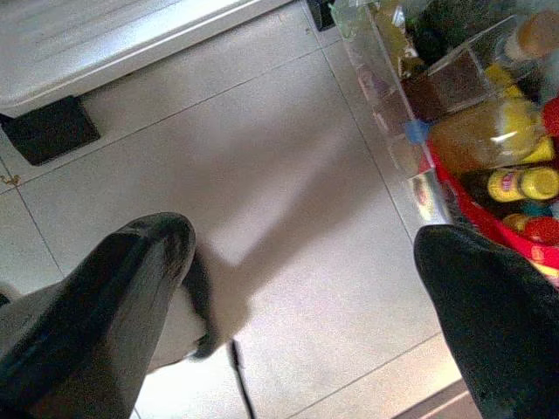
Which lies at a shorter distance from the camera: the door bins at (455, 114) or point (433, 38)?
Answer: the door bins at (455, 114)
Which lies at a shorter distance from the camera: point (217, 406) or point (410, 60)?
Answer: point (410, 60)
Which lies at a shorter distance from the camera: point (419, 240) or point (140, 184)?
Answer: point (419, 240)
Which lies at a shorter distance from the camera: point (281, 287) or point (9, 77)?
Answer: point (9, 77)
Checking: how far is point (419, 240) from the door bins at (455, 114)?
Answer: 0.436 metres
